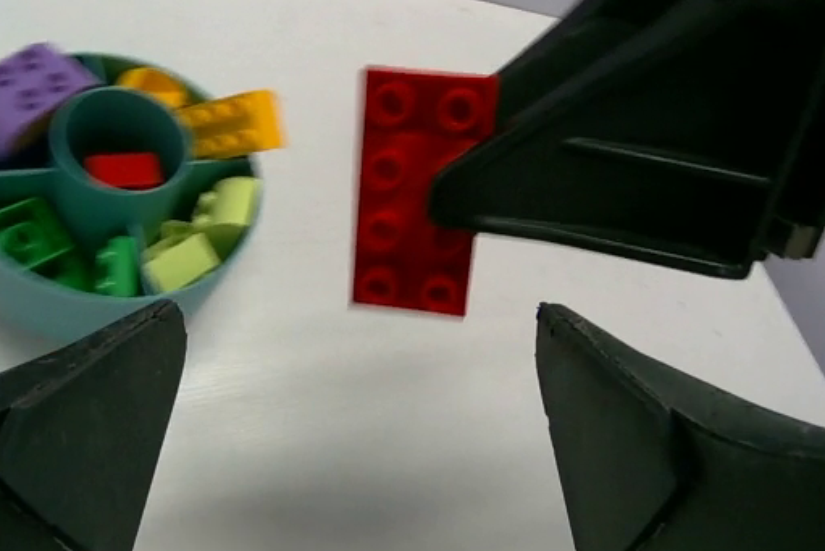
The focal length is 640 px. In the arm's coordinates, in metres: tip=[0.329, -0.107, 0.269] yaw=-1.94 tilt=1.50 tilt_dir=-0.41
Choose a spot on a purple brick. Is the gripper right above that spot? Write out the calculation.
Purple brick: at (7, 105)
Spot straight below the gripper: (144, 517)
Gap right in the picture: about -0.115 m
Gap up in the picture: about 0.141 m
Picture right, in the arm's axes = (cos(yaw), sin(yaw)) = (cos(-1.94), sin(-1.94)) = (-0.361, -0.933)
Picture up, in the arm's axes = (-sin(yaw), cos(yaw)) = (0.933, -0.361)
Move = gap right * picture right + gap up * picture up = -0.115 * (-0.361, -0.933) + 0.141 * (0.933, -0.361) = (0.173, 0.056) m
Target = tip + move = (0.329, -0.107) + (0.173, 0.056) = (0.502, -0.051) m
Length of the move = sqrt(0.173^2 + 0.056^2) = 0.182 m
Lined up (within 0.02 m)? 0.182 >= 0.02, so no
